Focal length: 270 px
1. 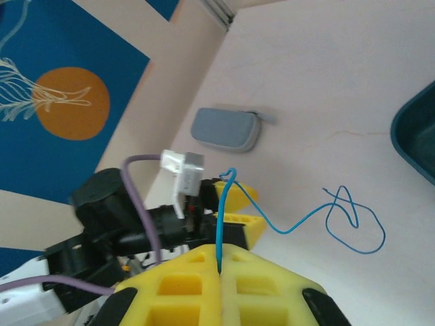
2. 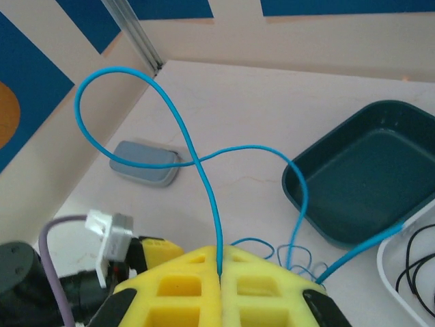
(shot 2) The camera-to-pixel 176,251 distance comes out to thirty-nine centimetres.
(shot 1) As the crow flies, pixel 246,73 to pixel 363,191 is thirty-seven centimetres.
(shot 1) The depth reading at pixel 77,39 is fifty-six centimetres.
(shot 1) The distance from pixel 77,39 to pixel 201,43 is thirty-three centimetres.
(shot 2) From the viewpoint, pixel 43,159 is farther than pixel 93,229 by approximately thirty-three centimetres.
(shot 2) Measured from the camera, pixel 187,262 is eight centimetres away.
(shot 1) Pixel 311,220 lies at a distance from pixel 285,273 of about thirty-six centimetres.
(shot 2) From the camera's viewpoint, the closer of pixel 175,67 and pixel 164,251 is pixel 164,251.
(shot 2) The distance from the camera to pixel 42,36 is fifty-eight centimetres.
